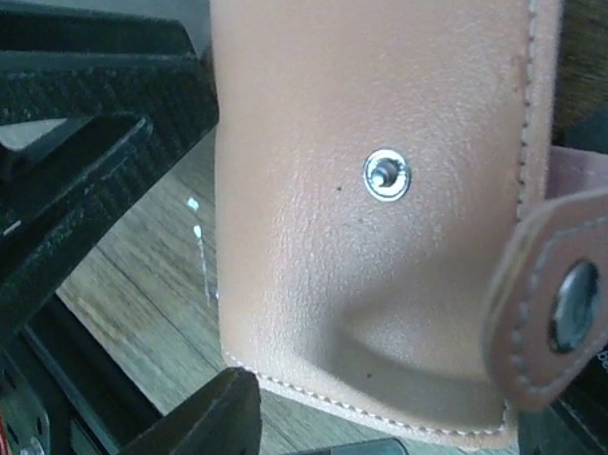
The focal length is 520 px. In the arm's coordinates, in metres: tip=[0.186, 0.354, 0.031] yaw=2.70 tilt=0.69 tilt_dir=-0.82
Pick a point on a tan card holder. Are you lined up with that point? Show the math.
Tan card holder: pixel (419, 256)
Going straight down, the gripper lands at: (391, 396)
Gap right in the picture ≈ 0.006 m
Gap up in the picture ≈ 0.028 m
Picture right, in the arm's axes = (cos(yaw), sin(yaw)) = (cos(2.70), sin(2.70)) = (-0.904, 0.427)
Picture up, in the arm's axes = (-sin(yaw), cos(yaw)) = (-0.427, -0.904)
Move = gap right * picture right + gap up * picture up = 0.006 * (-0.904, 0.427) + 0.028 * (-0.427, -0.904) = (-0.017, -0.023) m
Target = tip + move = (0.186, 0.354) + (-0.017, -0.023) = (0.169, 0.331) m
Distance to move = sqrt((-0.017)^2 + (-0.023)^2) = 0.029 m
Lined up (within 0.02 m)? 0.029 >= 0.02, so no
